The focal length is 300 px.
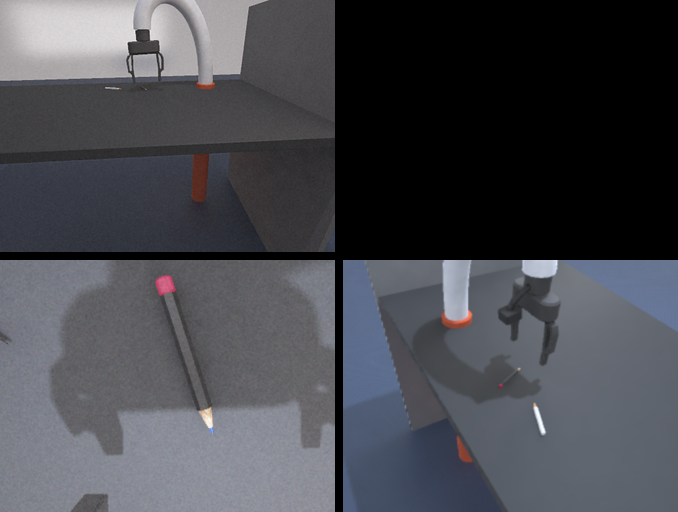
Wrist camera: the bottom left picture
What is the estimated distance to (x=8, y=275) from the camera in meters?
0.17

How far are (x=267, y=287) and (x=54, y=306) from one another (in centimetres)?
11.9

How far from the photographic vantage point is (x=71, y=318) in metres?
0.17

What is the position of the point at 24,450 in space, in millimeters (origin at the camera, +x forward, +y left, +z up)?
(185, 82, -37)

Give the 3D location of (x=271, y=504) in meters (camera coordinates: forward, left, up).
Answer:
(0.181, -0.062, -0.072)

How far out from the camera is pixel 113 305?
170 mm

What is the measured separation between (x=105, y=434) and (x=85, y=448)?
0.01 meters

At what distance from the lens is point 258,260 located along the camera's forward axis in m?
0.16

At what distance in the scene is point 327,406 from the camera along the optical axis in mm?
170

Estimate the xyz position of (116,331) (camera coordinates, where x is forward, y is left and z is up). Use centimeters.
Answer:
(17.2, 2.8, 3.1)

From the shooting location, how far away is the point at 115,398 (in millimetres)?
177

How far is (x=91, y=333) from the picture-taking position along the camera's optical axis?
0.17m

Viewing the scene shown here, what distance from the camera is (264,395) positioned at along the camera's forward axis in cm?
17.1

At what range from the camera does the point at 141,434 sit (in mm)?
180
